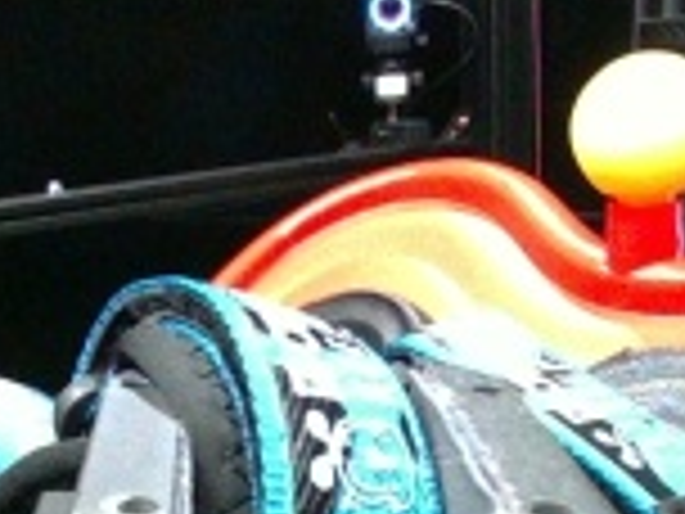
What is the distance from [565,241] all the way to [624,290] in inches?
1.14

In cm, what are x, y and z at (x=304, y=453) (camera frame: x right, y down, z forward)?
(-0.4, 2.0, 9.7)

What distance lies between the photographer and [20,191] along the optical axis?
3.884 ft

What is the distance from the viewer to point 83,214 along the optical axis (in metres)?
1.183

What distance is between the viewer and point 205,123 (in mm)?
1327

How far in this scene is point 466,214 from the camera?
0.314 meters

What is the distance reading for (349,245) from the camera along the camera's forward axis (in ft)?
1.126

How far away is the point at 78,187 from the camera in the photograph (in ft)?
4.018

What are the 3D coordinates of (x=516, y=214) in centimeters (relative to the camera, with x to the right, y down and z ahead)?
(4.8, -1.1, 29.5)

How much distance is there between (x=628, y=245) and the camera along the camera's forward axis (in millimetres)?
246

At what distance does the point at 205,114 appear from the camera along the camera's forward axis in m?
1.325

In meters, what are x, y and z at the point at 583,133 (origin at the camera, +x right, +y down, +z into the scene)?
(0.054, -0.028, 0.241)

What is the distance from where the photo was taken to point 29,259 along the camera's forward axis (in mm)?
1176
